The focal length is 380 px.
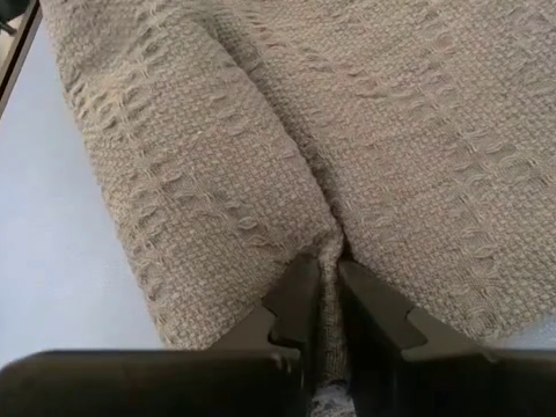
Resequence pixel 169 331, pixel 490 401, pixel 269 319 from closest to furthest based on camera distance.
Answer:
pixel 490 401 < pixel 269 319 < pixel 169 331

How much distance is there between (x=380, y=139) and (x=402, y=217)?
2.8 centimetres

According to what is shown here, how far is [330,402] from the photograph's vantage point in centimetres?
9.4

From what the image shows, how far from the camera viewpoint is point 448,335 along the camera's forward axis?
6.2cm

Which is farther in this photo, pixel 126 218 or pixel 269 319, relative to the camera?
pixel 126 218

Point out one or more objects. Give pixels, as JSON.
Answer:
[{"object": "taupe towel", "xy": [298, 139]}]

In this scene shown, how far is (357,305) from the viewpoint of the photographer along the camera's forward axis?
80 mm

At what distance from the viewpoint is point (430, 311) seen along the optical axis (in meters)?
0.104

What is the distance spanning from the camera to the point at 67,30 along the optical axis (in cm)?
13.2

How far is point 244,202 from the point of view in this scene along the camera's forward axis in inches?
4.25

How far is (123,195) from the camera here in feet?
0.368

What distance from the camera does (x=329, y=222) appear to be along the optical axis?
0.363 feet

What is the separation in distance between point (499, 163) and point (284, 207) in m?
0.066

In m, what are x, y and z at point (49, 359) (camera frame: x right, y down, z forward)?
(-0.022, 0.014, 0.035)

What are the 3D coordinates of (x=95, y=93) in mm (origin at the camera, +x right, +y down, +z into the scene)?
(-61, -39, 127)

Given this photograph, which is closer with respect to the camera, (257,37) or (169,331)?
(169,331)
